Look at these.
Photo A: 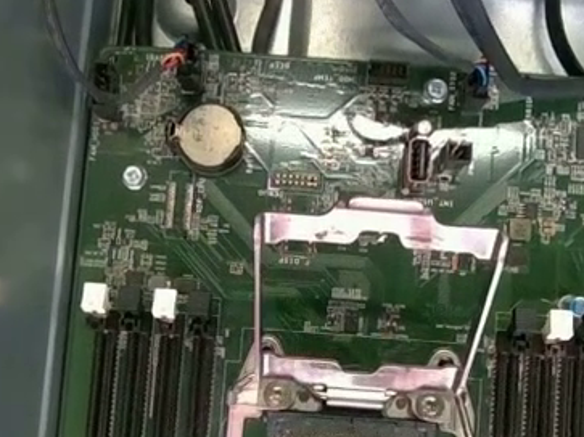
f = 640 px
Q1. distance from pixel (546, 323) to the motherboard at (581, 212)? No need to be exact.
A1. Around 4 centimetres, point to point.

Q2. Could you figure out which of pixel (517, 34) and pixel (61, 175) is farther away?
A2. Pixel (517, 34) is more distant.

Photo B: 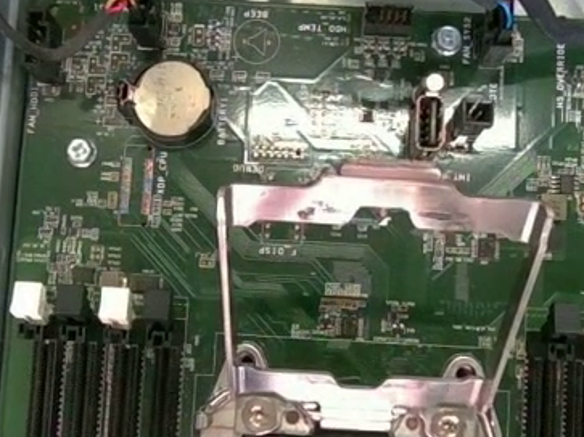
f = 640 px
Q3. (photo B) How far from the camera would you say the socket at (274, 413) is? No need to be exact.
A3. That's 15 centimetres.

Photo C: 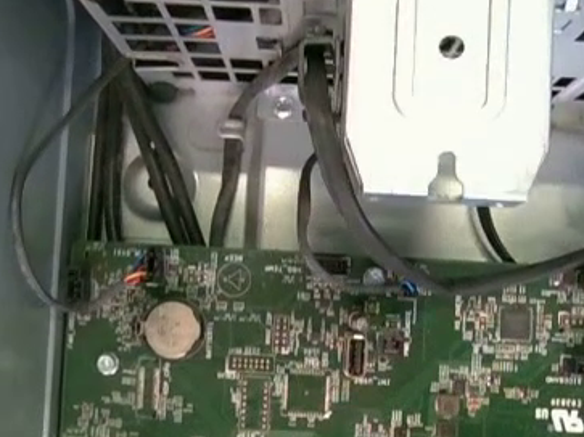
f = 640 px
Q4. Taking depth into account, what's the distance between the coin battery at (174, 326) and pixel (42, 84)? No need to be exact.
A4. Estimated: 9 centimetres.

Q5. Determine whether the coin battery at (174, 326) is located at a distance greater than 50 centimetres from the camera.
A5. No

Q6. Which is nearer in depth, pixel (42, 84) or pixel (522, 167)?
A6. That's pixel (522, 167).

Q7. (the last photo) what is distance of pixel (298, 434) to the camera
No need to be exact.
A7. It's about 22 centimetres away.

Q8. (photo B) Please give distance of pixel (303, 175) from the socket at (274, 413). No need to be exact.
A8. approx 6 centimetres

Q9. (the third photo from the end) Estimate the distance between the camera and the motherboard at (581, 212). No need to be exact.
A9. About 20 centimetres from the camera.

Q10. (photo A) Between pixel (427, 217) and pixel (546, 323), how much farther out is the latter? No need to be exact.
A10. 3 centimetres, approximately.

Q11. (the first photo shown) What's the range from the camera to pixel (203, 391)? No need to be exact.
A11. About 19 centimetres from the camera.

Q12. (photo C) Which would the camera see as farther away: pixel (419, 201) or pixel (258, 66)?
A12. Pixel (258, 66) sits farther back.

